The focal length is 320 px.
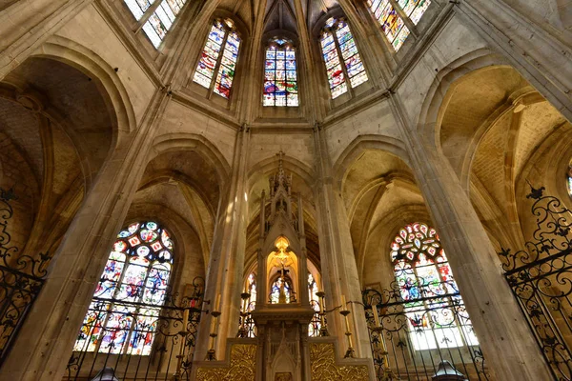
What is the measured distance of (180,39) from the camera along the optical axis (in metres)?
10.0

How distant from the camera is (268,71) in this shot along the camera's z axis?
13.2 metres

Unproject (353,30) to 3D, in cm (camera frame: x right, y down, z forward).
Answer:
(259, -616, 1226)

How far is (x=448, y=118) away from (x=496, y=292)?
5.17 meters

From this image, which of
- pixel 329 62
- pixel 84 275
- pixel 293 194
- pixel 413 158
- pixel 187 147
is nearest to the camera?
pixel 84 275

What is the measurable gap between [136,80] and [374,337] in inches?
316

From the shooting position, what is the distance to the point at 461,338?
32.2ft

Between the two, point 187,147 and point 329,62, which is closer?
point 187,147

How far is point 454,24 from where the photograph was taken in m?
7.13

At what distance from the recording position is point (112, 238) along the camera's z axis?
19.3 ft

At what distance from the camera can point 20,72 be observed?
7.39 meters

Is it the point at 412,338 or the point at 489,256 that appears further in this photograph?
the point at 412,338

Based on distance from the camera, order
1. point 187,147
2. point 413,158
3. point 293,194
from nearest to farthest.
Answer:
point 413,158 < point 187,147 < point 293,194

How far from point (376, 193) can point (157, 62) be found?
8730mm

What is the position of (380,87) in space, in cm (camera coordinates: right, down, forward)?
(290, -316, 971)

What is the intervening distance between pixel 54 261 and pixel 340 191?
6.70 m

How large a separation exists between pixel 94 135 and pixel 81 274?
182 inches

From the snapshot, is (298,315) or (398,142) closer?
(298,315)

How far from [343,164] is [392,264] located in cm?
537

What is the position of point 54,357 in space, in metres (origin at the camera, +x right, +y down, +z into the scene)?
(-3.31, 2.40, 4.55)

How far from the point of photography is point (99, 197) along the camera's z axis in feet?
20.4

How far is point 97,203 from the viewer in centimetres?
613

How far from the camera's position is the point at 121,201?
20.9 ft
